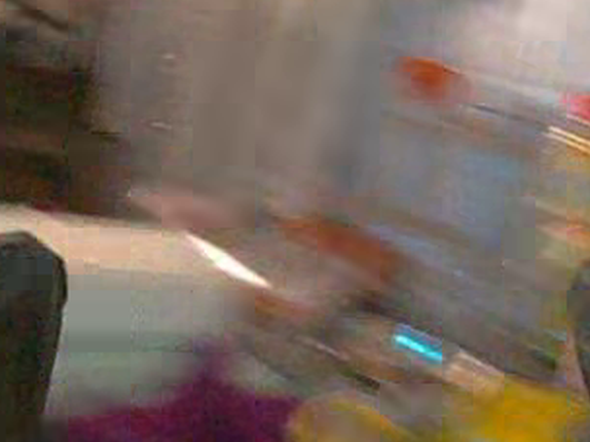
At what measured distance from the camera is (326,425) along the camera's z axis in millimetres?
429

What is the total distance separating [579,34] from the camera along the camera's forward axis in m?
0.779

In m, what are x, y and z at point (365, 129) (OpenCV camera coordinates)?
(0.079, -0.106, 0.932)

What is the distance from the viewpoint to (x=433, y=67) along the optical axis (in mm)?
869

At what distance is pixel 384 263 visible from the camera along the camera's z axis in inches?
31.91

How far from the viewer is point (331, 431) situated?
42.9 centimetres

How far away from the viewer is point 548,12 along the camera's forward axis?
2.635 feet

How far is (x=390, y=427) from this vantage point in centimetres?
44.1

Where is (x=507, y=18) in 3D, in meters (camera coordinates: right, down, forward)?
(0.216, -0.208, 0.835)

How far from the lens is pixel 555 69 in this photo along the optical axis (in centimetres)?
79.2

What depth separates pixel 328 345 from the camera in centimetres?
58.7
